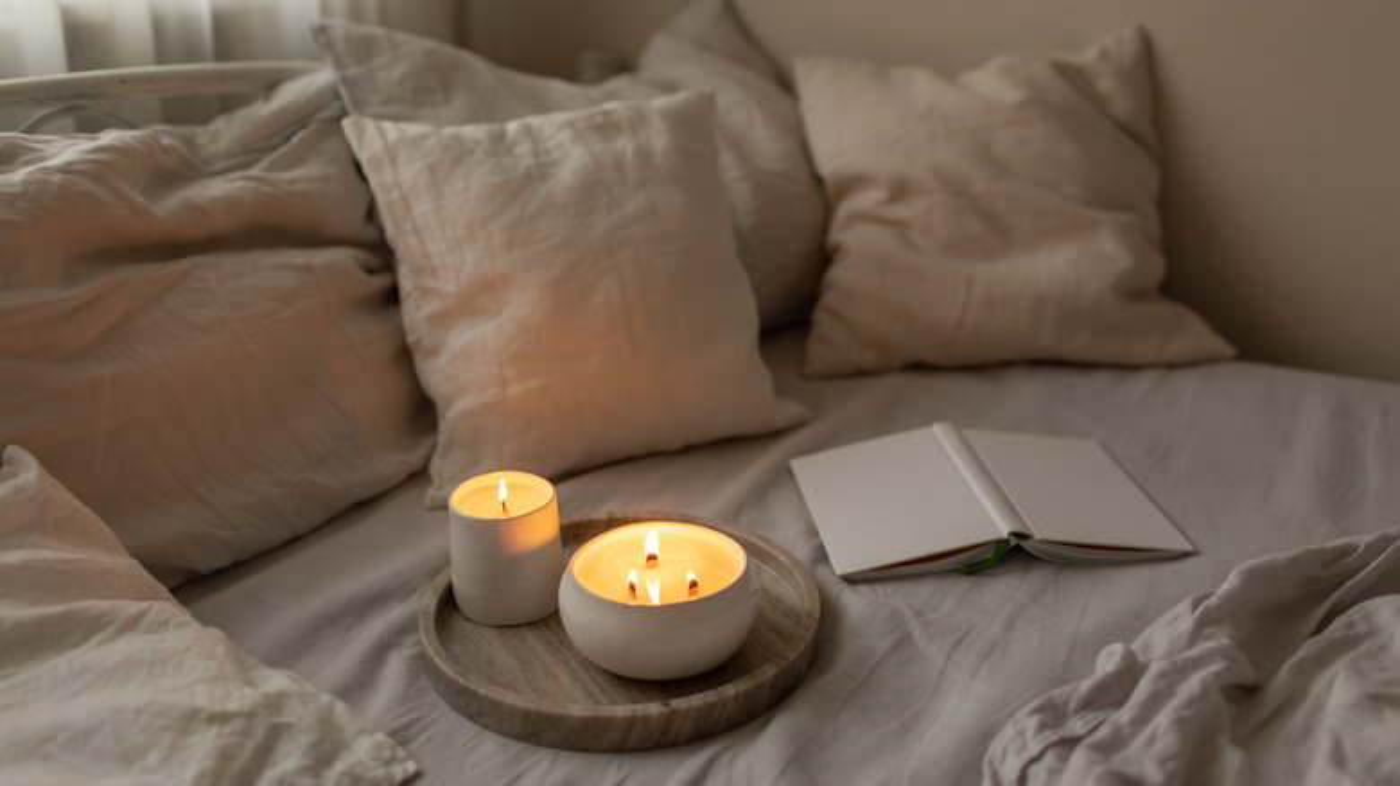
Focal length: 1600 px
the round wooden tray further from lens than the open book
Answer:
No
Let me know how far beyond the white ceramic candle holder at (659, 600) the beige linen pillow at (571, 288) sits along the viewing direction.
Answer:
About 31 centimeters
For this image, determine the depth of the tall cylindrical candle at (505, 548).
Answer:
About 116 centimeters
I'd like the distance from the camera to the spot at (778, 155).
Answer:
About 180 centimeters
